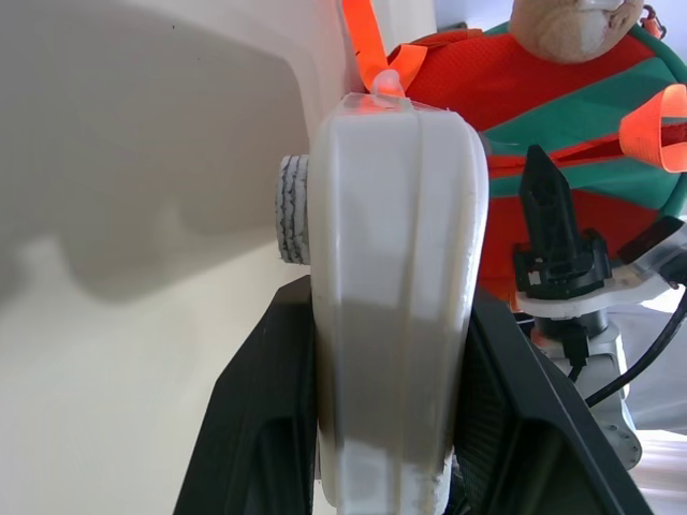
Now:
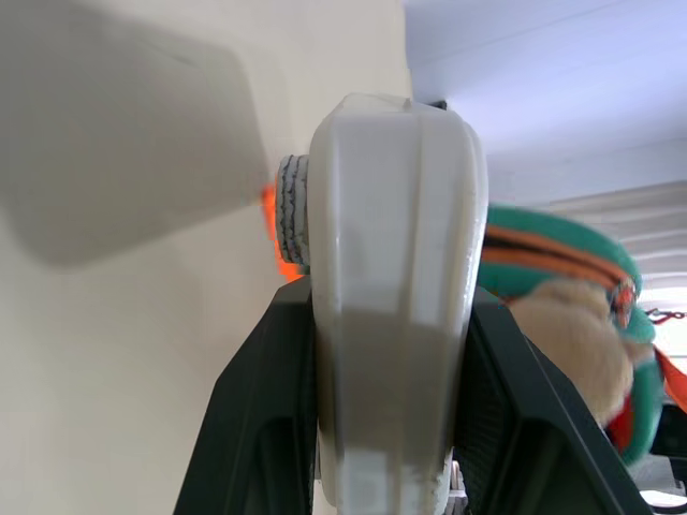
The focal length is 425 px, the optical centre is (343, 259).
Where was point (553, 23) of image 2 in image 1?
out of view
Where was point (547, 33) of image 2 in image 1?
out of view
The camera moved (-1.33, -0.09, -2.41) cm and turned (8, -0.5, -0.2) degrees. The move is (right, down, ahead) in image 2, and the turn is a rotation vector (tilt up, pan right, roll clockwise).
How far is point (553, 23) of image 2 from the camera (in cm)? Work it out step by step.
Match in image 1: out of view, so can't triangulate
Estimated depth ≈ 83.4 cm
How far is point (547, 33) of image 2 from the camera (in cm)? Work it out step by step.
Match in image 1: out of view, so can't triangulate
Estimated depth ≈ 86.1 cm
